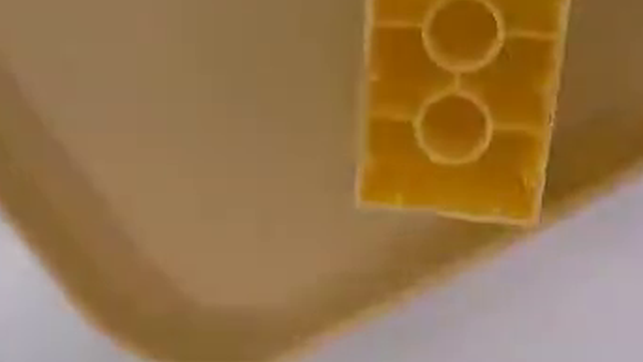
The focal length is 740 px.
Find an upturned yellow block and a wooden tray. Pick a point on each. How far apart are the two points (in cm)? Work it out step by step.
Upturned yellow block: at (460, 77), depth ≈ 12.6 cm
Wooden tray: at (220, 340), depth ≈ 17.1 cm
Offset across the image ≈ 7.5 cm
Depth offset = 17.1 - 12.6 = 4.5 cm
Distance = √(offset across the image² + depth offset²) = √(7.5² + 4.5²) = 8.7 cm
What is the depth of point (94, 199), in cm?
16.8
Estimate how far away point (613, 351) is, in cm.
16.0
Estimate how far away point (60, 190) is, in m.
0.169
